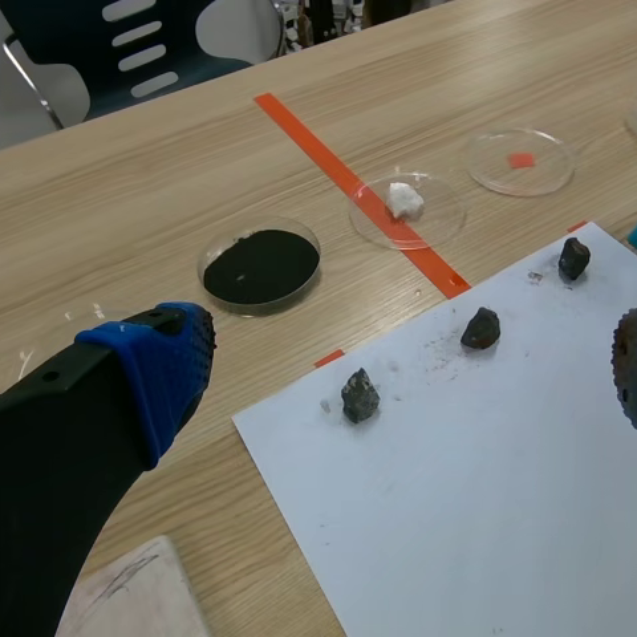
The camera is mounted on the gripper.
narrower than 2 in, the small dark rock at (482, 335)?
yep
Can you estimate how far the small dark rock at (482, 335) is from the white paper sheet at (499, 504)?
approx. 4.0 in
